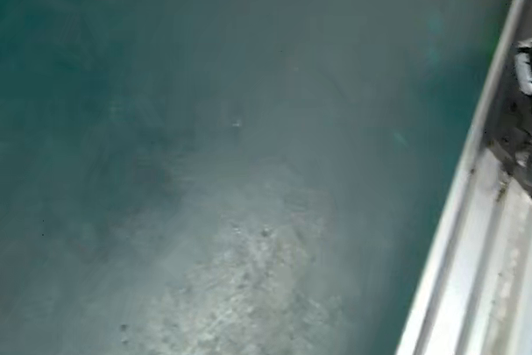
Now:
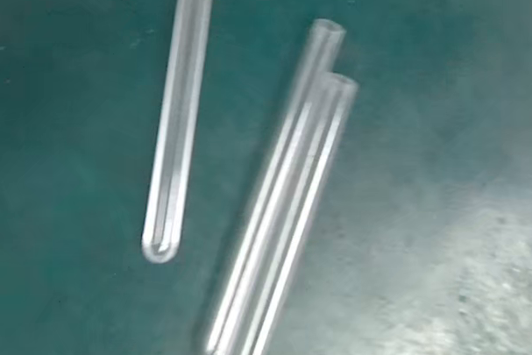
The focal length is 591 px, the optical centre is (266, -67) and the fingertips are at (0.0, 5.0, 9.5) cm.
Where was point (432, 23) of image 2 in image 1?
[81, 60]
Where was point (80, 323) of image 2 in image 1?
out of view
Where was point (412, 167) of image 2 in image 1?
[64, 212]
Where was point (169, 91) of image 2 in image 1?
out of view
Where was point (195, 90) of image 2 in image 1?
out of view
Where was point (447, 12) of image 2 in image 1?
[96, 47]
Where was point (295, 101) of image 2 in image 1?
out of view
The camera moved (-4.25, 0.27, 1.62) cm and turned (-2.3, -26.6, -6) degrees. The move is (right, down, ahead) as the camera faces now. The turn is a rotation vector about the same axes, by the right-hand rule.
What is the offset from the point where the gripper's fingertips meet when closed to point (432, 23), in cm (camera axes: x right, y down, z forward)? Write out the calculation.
In image 1: (81, 60)
Lens distortion: small
Without the rotation = (81, 60) rotated by (2.3, 26.6, 6) degrees = (351, 26)
Disparity in x = 351 - 432 = -81 px
Pixels from centre = 351 - 266 = 85 px
Depth = (focal length * move right - pixels from centre * move ahead) / disparity = (591 * (-4.25) - 85 * 1.62) / (-81) = (-2511.75 - 137.7) / (-81) = -2649.45 / (-81) = 32.7 cm
Right of the camera ≈ 9.2 cm
Down from the camera ≈ 4.7 cm
Offset = (right, down, depth) - fingertips = (9.2, 4.7, 32.7) - (0.0, 5.0, 9.5) = (9.2, -0.3, 23.2) cm
Between the fingers? no
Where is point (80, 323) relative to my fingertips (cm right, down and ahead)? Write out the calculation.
In image 1: out of view, so can't triangulate
Estimated depth ≈ 24.6 cm
Right of the camera ≈ -7.8 cm
Down from the camera ≈ 15.2 cm
Offset = (right, down, depth) - fingertips = (-7.8, 15.2, 24.6) - (0.0, 5.0, 9.5) = (-7.8, 10.2, 15.1) cm
Between the fingers? no
